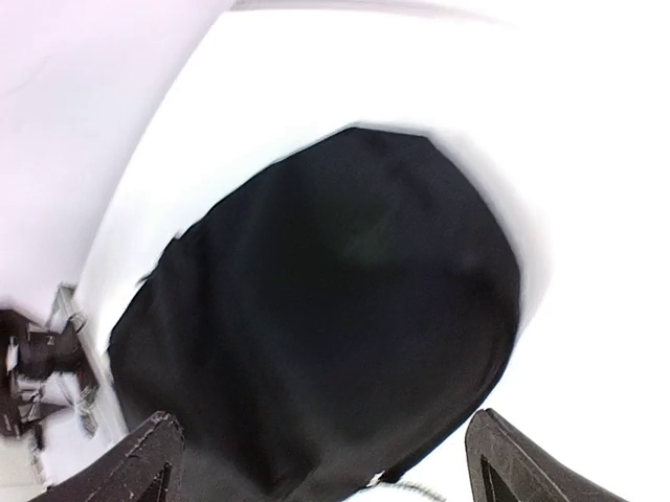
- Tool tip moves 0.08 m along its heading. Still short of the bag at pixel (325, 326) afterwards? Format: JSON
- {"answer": true}
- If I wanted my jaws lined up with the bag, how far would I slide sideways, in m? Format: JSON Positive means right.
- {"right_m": -0.004}
